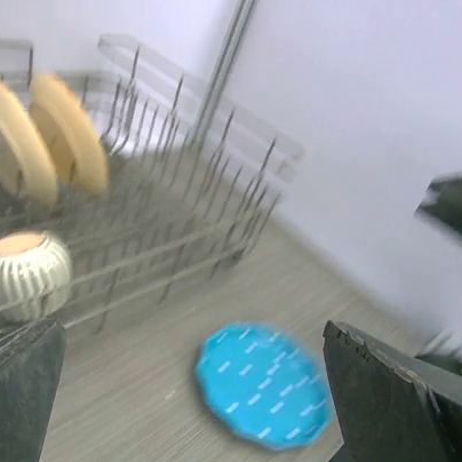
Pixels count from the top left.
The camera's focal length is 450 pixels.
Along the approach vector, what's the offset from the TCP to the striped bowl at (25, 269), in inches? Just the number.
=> 8.8
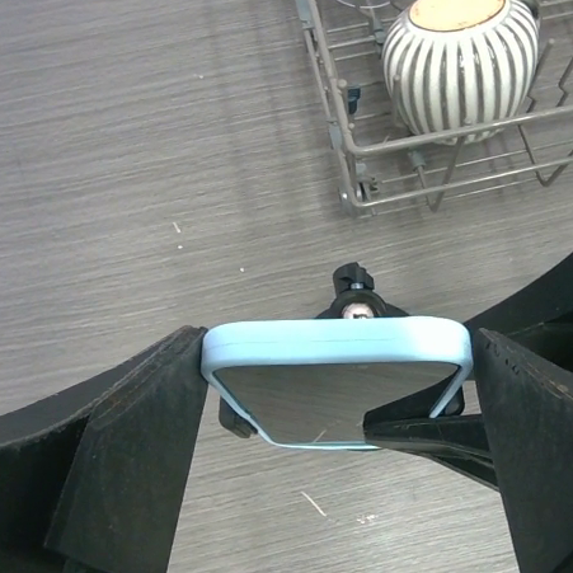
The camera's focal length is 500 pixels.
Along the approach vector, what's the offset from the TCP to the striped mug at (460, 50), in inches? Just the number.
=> 8.3
